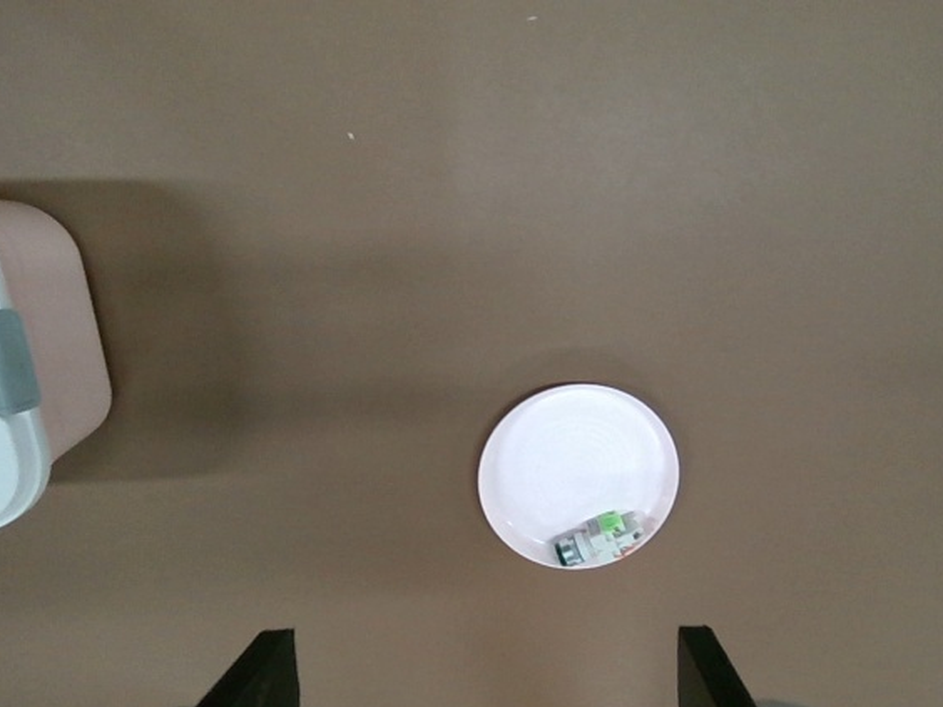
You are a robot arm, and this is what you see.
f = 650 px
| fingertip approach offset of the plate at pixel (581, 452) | 17 in |
